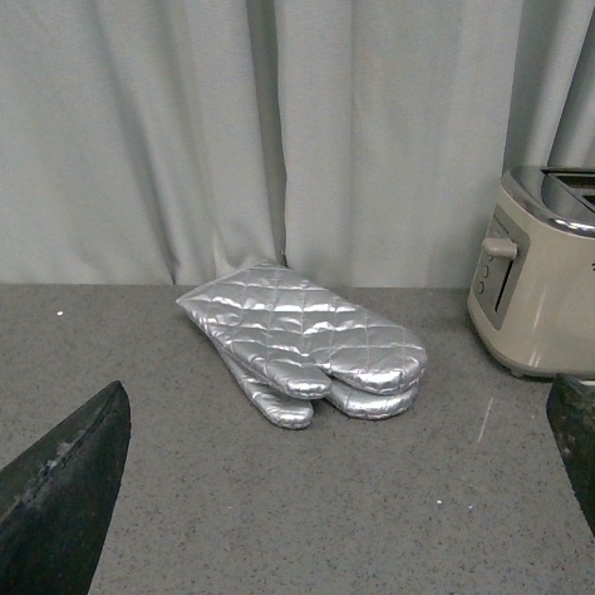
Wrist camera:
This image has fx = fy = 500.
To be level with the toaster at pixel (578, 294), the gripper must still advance 32 cm.
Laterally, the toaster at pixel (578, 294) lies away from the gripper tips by 26 cm to the right.
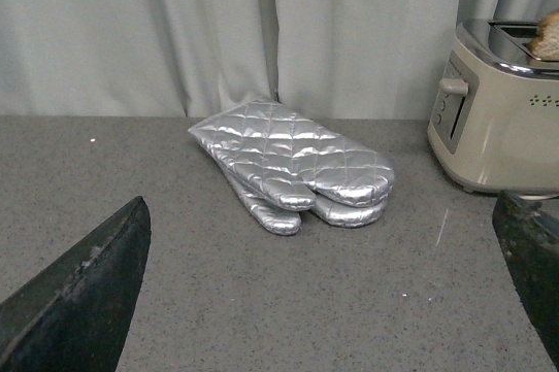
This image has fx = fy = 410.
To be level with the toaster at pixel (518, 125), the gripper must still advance 32 cm.
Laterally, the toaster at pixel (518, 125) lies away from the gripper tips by 26 cm to the right.
